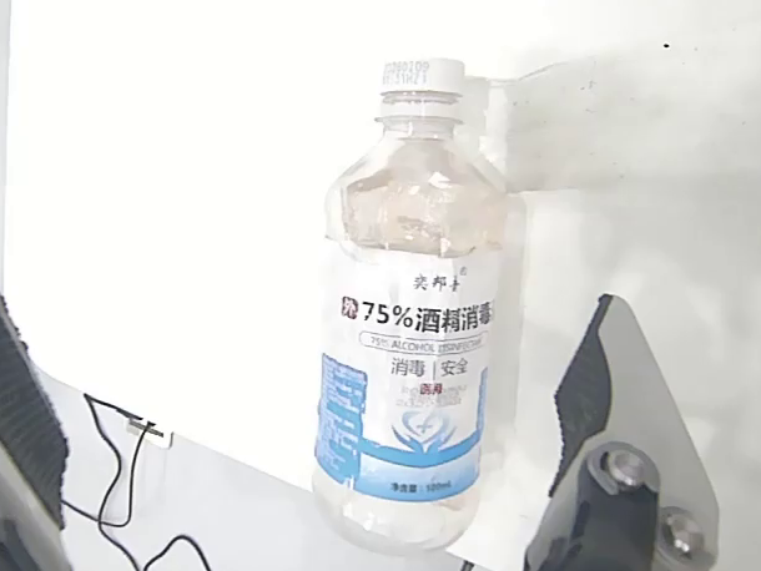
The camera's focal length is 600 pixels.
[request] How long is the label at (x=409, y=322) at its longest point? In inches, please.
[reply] 3.5 inches.
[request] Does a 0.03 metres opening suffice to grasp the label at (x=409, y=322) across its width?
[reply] No.
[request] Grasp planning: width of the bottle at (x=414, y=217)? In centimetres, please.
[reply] 6.1 centimetres.
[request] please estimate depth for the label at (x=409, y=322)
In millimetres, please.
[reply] 202 millimetres.
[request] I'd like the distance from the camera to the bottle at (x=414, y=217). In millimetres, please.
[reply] 197 millimetres.
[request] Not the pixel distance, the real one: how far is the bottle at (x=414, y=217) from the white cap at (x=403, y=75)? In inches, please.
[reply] 1.9 inches.
